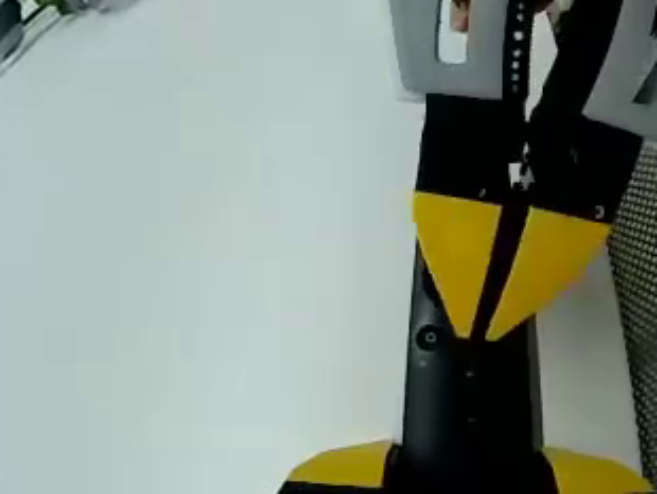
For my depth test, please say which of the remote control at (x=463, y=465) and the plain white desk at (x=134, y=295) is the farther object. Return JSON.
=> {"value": "plain white desk"}
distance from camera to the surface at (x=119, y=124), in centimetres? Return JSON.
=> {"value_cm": 27.9}
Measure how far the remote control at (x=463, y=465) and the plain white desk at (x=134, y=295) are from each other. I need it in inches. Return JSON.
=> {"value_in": 6.0}
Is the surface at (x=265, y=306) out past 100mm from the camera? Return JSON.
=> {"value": true}
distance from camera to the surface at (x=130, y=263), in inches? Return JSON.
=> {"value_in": 7.9}
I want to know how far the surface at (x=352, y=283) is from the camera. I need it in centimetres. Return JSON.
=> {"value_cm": 16.8}
